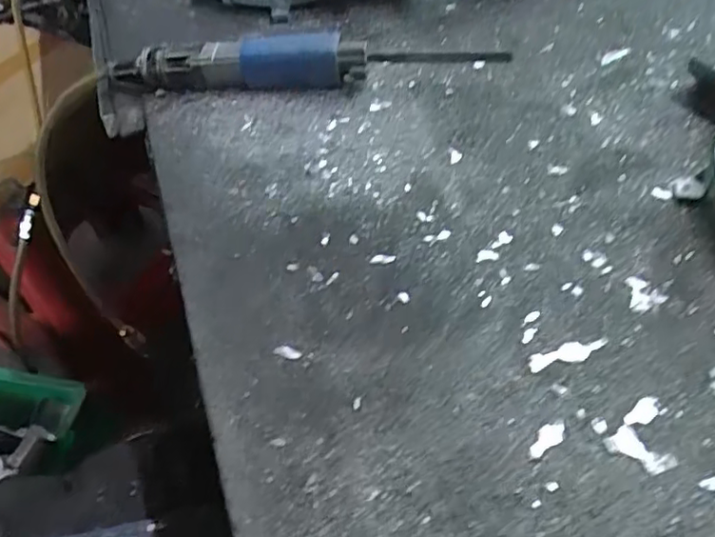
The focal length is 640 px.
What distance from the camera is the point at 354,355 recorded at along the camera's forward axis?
0.325 m

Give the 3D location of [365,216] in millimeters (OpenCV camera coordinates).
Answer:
(5, -31, 382)

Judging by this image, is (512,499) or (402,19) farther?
(402,19)

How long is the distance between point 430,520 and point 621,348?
4.98 inches

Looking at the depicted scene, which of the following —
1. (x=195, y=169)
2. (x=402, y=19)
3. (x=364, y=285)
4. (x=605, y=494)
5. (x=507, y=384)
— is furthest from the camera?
(x=402, y=19)

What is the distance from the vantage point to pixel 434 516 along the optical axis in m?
0.274

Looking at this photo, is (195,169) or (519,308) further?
(195,169)

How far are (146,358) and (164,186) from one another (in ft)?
2.342

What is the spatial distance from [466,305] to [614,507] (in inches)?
4.62

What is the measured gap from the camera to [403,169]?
0.403 meters

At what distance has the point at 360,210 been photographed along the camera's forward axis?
38.5 cm

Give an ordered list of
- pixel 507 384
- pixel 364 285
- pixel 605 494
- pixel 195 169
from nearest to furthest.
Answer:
pixel 605 494, pixel 507 384, pixel 364 285, pixel 195 169

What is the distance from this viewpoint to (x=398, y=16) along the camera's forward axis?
0.539 meters

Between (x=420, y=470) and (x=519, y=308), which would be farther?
(x=519, y=308)

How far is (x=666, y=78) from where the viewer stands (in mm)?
437

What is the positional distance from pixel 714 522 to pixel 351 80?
34.1cm

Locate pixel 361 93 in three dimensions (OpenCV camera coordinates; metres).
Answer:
(0.003, -0.124, 0.455)

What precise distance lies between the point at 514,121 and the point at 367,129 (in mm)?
98

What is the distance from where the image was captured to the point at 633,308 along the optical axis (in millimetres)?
327

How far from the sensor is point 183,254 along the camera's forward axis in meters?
0.370

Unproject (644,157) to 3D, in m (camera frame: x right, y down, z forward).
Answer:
(0.176, -0.068, 0.393)

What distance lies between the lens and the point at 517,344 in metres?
0.320

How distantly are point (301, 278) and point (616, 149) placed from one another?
0.212m
